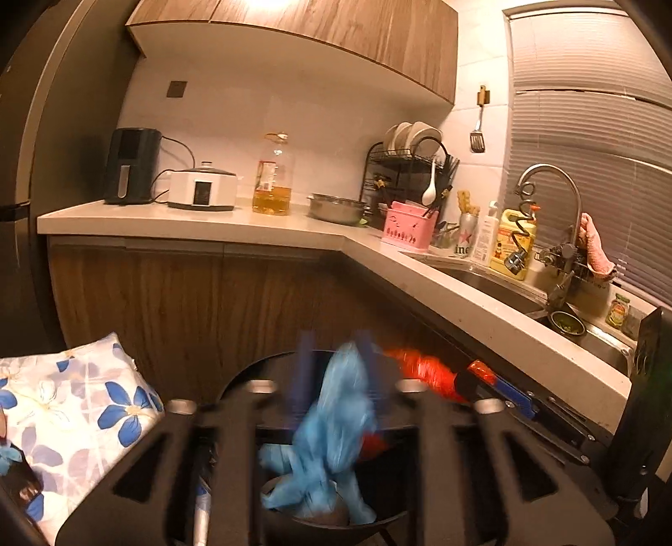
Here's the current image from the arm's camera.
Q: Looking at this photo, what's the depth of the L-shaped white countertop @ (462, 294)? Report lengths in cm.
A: 37.7 centimeters.
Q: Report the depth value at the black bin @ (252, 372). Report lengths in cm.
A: 25.7 centimeters.
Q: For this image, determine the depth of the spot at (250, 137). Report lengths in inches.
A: 40.7 inches.
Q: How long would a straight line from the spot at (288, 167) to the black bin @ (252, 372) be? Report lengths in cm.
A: 89.1 centimeters.
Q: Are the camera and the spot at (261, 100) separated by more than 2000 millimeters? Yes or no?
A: No.
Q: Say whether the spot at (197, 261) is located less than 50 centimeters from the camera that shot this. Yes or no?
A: No.
